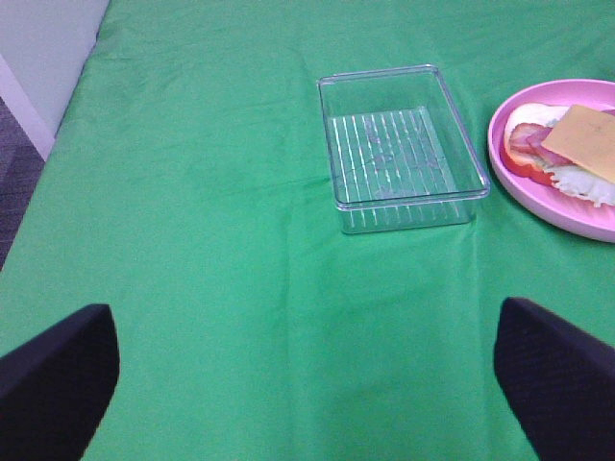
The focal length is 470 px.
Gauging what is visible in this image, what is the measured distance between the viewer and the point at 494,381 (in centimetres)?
35.0

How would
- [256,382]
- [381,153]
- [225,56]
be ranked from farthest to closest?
1. [225,56]
2. [381,153]
3. [256,382]

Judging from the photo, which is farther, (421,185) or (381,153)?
(381,153)

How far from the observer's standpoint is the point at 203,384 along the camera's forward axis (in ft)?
1.191

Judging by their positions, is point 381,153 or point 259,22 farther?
point 259,22

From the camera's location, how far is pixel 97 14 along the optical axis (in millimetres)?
694

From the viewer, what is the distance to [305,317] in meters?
0.392

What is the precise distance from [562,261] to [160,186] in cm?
38.6

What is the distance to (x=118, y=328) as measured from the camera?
0.397 metres

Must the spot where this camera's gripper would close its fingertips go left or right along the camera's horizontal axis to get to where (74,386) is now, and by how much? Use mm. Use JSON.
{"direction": "left", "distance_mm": 48}

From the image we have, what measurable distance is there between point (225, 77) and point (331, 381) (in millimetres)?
410

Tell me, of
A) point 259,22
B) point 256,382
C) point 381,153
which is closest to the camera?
point 256,382

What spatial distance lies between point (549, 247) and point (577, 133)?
0.113 metres

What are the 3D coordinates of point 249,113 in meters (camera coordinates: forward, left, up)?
(0.562, 0.067, 0.113)

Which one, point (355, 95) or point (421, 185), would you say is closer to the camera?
point (421, 185)

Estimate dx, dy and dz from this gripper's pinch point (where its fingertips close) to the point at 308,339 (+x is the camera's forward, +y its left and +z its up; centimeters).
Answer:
(25.9, -0.3, -7.2)

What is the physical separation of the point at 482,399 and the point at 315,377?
0.121 metres

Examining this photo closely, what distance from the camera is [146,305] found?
0.408 m

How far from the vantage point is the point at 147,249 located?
1.463 ft

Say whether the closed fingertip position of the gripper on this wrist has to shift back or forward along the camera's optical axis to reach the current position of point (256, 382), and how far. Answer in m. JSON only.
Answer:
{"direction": "forward", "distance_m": 0.240}

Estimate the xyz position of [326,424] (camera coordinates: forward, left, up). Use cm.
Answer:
(33.9, -1.5, -15.3)

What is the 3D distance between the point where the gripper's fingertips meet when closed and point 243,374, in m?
0.267

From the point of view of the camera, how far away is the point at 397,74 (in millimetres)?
520

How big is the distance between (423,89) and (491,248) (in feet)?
0.667

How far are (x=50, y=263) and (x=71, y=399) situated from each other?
15.42 inches

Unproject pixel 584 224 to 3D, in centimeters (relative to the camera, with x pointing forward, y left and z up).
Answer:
(40.1, -23.4, -1.2)

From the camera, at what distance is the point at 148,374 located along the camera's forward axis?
37.1 cm
